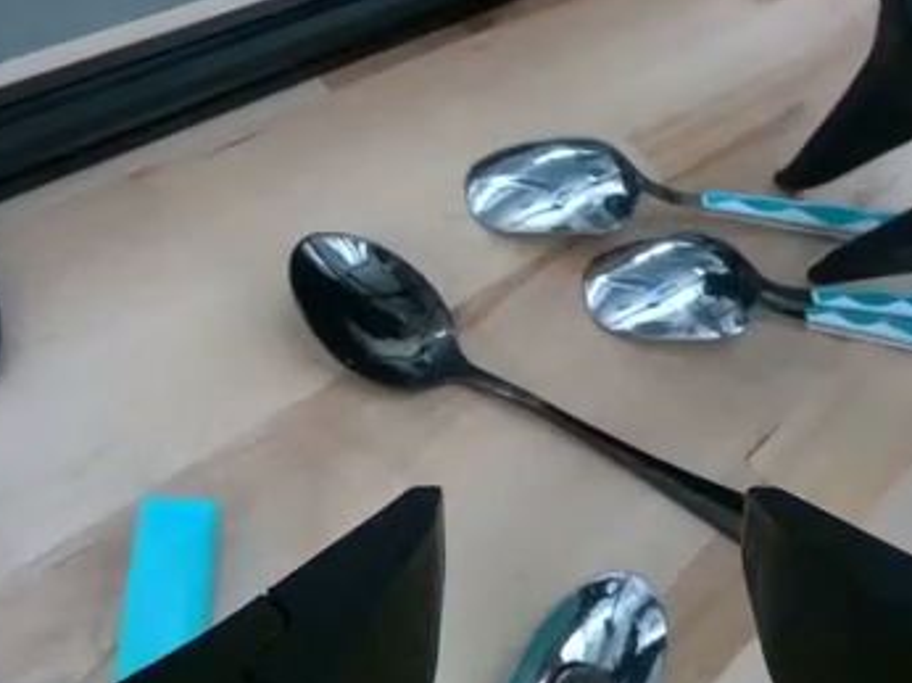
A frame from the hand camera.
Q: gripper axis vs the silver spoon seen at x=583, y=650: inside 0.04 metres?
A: Nope.
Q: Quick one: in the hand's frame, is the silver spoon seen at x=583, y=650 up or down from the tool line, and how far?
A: 0.079 metres down.
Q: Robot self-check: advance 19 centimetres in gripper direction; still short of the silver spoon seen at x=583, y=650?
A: Nope.
